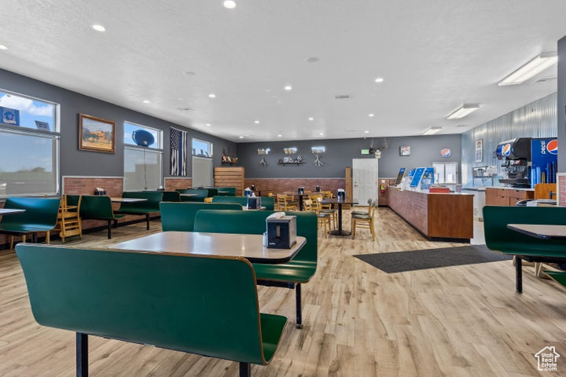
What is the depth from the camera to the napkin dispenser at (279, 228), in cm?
169.0
